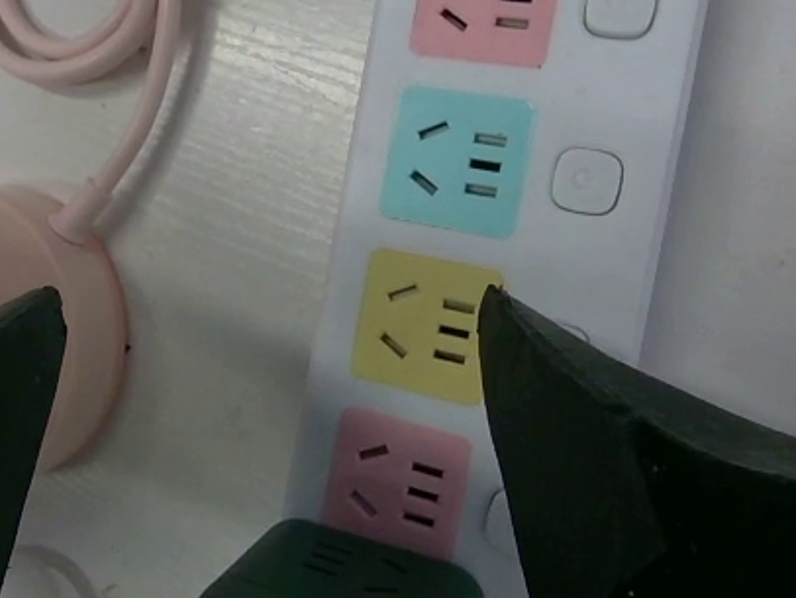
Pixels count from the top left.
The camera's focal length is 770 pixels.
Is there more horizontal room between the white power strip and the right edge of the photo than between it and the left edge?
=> no
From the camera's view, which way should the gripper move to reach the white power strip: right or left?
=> right
